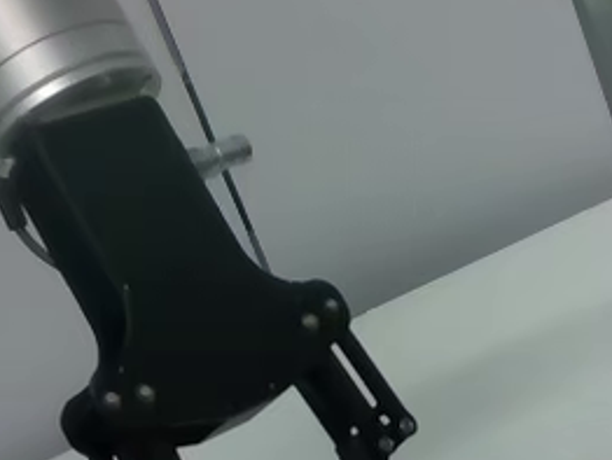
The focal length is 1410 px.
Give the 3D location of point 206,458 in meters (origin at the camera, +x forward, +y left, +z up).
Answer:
(0.691, 0.049, -0.113)

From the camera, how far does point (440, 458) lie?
0.599m

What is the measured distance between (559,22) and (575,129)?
0.063 meters

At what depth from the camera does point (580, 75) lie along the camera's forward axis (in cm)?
82.0

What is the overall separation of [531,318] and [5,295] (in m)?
0.284

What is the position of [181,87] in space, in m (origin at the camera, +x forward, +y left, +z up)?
(0.774, 0.067, 0.077)

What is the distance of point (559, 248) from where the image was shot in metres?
0.773

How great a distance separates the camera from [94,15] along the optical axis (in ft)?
1.360

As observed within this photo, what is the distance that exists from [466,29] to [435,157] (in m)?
0.073

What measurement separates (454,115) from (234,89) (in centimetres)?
12.7

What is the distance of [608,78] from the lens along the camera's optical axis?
1.441 ft

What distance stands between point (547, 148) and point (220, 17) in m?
0.206

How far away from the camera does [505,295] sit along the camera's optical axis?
74.0 cm

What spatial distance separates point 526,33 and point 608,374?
259mm

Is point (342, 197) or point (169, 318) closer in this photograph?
point (169, 318)

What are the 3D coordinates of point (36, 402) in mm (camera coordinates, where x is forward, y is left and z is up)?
(787, 151, -97)

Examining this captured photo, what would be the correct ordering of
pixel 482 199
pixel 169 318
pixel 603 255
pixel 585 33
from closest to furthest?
pixel 169 318
pixel 585 33
pixel 603 255
pixel 482 199

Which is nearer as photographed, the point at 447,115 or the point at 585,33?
the point at 585,33

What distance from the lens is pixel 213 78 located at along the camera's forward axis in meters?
0.773

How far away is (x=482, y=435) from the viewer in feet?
1.983

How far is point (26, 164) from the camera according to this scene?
1.303 ft

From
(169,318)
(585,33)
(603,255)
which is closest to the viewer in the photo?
(169,318)

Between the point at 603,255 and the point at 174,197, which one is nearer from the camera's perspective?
the point at 174,197
